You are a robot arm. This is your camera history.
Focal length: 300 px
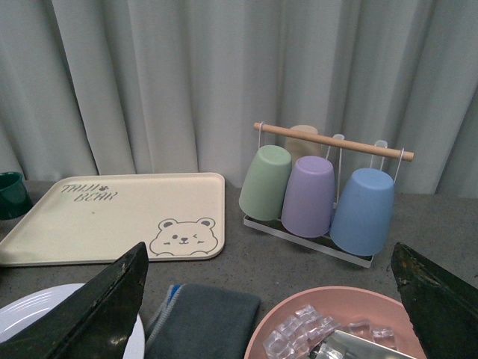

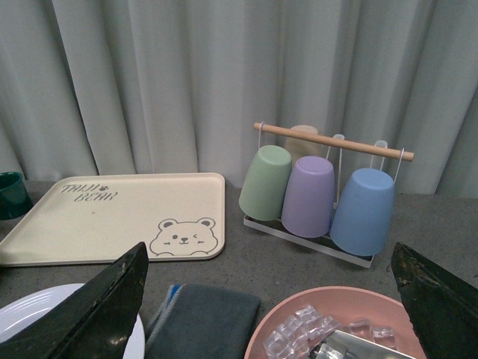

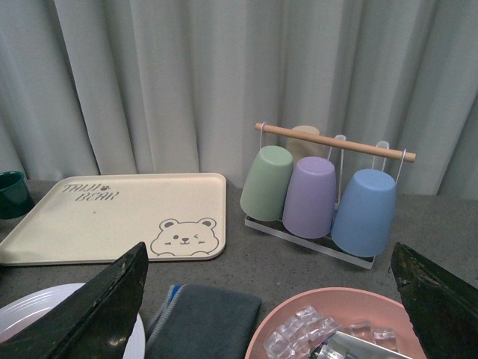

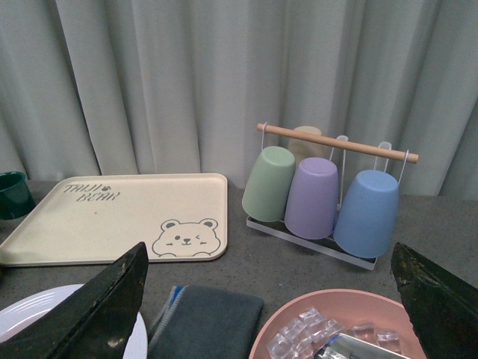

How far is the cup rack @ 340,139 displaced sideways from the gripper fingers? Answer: right: 151 millimeters
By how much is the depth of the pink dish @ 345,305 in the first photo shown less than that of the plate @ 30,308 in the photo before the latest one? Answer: 56 millimeters
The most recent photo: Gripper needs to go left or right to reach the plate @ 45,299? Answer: left
